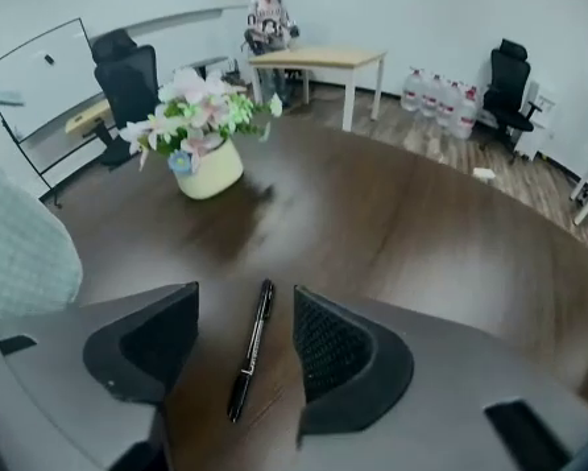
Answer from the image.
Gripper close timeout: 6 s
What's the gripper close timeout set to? 6 s
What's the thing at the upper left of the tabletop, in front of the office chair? It's a pale vase of pink, white and blue flowers.
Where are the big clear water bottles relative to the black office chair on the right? The bottles are on the floor next to that chair, on its left.
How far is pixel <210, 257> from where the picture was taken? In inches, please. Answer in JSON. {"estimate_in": 10.3}
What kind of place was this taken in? It's an indoor room that looks like an office, with white walls and a wood-look floor.
